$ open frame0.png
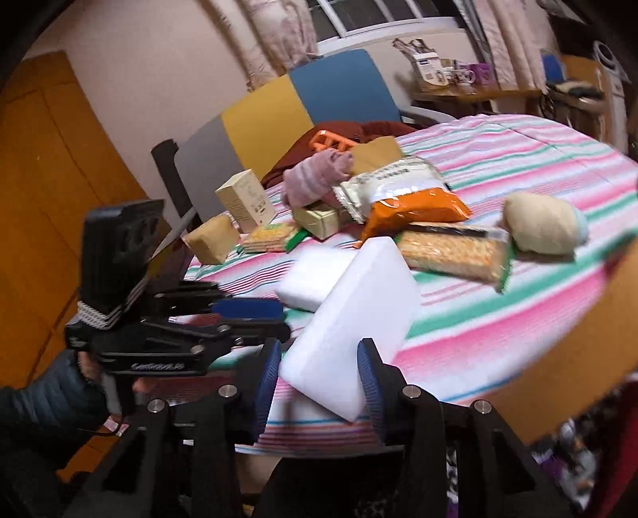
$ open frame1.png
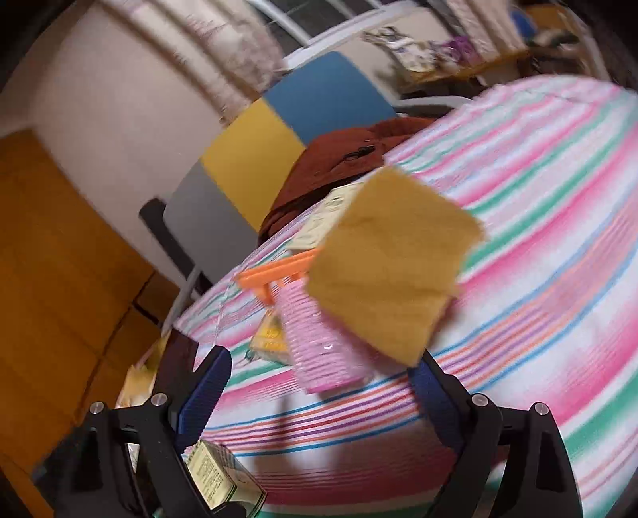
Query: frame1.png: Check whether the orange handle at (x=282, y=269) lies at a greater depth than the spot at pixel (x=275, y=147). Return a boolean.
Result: False
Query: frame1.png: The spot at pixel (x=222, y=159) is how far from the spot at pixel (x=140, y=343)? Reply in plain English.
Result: Measured in 3D, the distance from the spot at pixel (x=140, y=343) to the spot at pixel (x=222, y=159) is 104.8 cm.
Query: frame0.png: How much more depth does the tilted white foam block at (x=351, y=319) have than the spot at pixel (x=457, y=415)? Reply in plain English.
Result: Compared with the spot at pixel (x=457, y=415), the tilted white foam block at (x=351, y=319) is farther from the lens by 6.1 cm.
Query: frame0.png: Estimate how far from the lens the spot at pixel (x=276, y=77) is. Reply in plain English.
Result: The estimated depth of the spot at pixel (x=276, y=77) from the camera is 91.5 cm.
